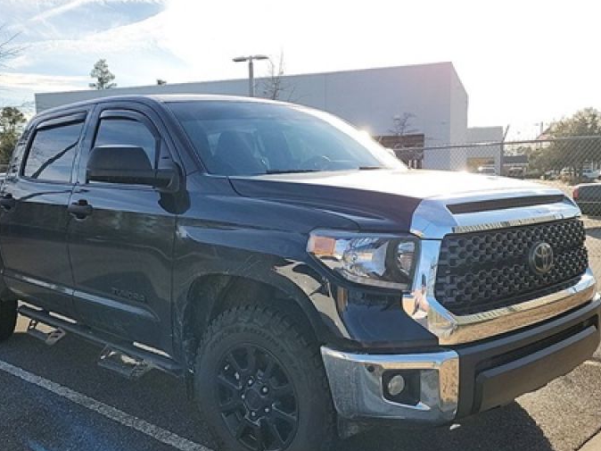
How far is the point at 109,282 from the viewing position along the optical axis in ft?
12.8

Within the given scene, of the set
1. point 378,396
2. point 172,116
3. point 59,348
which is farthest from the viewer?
point 59,348

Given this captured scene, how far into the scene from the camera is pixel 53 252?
438cm

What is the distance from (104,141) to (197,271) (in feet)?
4.77

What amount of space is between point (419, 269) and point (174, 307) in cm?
145

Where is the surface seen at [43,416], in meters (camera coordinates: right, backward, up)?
(-1.66, -3.99, -1.23)

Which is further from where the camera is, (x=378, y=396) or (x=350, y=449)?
(x=350, y=449)

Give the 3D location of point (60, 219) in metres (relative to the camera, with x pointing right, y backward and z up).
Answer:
(-1.64, -4.28, 0.04)

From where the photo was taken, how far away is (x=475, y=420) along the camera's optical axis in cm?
386

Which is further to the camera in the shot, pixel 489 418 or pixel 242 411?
pixel 489 418

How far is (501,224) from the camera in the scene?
2.92 meters

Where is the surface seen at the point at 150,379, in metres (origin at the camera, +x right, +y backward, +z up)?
(-1.14, -4.74, -1.17)

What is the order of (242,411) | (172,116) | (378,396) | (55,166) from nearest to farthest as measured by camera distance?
(378,396) → (242,411) → (172,116) → (55,166)

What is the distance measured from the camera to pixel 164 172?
3431 mm

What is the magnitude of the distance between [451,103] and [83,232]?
1429 inches

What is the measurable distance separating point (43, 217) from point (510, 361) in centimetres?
329

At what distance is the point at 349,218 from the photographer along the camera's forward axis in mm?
2755

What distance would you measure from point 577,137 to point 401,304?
9397 millimetres

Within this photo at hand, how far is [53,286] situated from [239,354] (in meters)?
2.01

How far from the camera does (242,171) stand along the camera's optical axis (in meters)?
3.50

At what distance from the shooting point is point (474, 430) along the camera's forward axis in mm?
3751

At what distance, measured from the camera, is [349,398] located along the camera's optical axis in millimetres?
2652

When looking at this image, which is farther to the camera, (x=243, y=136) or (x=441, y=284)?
(x=243, y=136)
